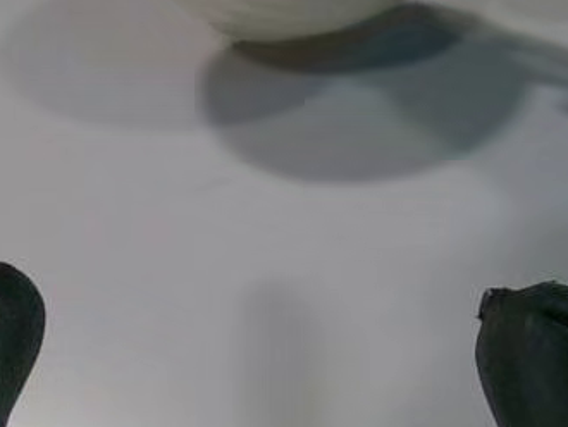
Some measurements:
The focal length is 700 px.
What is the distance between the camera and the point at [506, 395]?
3.8 inches
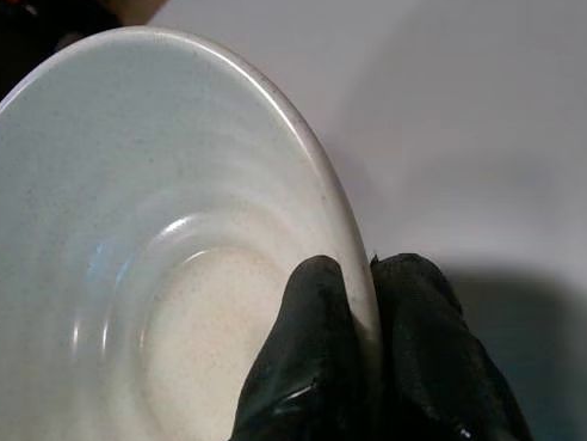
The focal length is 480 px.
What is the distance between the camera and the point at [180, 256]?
6.1 inches
